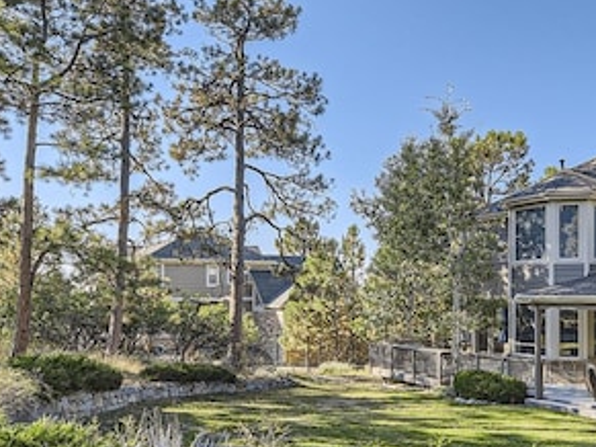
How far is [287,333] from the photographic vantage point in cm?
2582

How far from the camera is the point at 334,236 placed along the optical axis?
82.6ft

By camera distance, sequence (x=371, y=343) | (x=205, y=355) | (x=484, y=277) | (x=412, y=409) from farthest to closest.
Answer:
(x=205, y=355), (x=371, y=343), (x=484, y=277), (x=412, y=409)

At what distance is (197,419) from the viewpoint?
41.3 feet

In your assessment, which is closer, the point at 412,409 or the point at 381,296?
the point at 412,409

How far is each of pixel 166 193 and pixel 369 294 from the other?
7174 mm

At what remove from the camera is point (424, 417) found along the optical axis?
1233 cm

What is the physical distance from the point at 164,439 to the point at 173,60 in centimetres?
1534

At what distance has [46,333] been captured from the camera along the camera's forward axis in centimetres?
2595

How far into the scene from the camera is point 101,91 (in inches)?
671

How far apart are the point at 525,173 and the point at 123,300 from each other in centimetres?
1579

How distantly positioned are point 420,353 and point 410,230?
12.5ft

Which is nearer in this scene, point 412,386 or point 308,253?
point 412,386

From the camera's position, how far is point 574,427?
35.6ft

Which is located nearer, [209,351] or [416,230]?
[416,230]

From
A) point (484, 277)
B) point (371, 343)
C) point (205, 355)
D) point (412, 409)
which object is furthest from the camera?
point (205, 355)

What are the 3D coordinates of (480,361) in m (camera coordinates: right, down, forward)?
(5.24, 3.96, 16.16)

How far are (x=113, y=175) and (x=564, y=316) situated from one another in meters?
14.0

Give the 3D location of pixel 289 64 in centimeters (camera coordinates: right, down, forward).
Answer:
(-7, -481, 1935)

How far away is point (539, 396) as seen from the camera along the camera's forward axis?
13668 mm

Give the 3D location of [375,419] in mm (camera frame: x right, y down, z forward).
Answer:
(1649, 4109, 12069)

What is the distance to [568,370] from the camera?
15410 mm

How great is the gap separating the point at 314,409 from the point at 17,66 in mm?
10426
